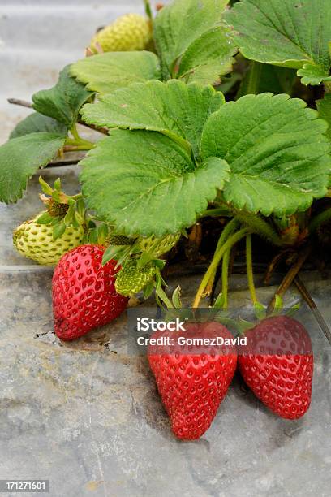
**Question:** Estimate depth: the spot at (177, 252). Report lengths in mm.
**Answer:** 480mm

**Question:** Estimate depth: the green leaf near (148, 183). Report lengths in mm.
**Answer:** 398mm

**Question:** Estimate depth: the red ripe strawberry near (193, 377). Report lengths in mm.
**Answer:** 399mm

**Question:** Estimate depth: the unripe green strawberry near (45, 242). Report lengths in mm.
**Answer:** 451mm

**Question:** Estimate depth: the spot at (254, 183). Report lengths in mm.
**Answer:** 398mm

